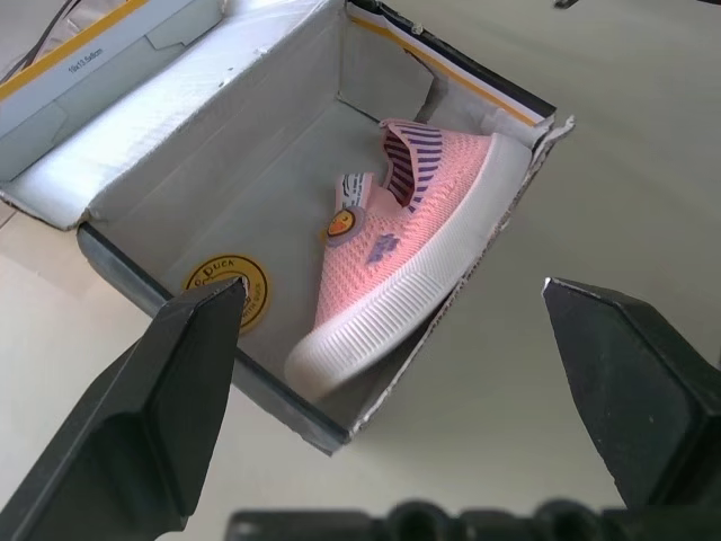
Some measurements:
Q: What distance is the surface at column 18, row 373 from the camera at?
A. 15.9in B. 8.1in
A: B
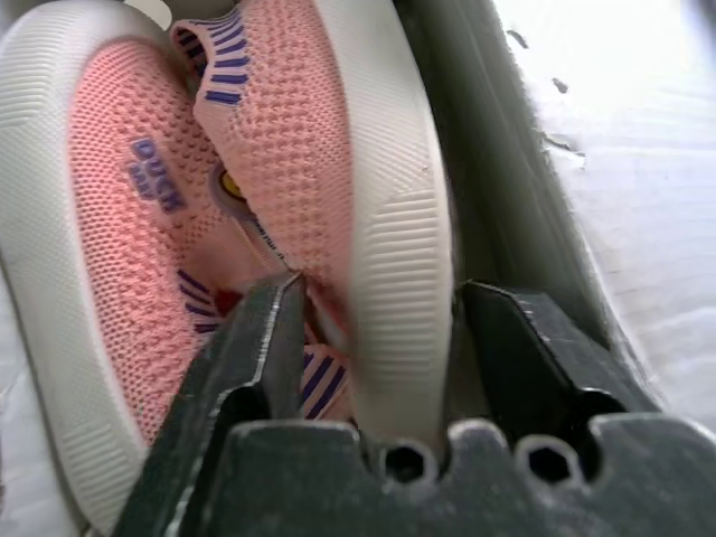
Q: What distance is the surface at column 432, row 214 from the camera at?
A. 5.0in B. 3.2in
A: B
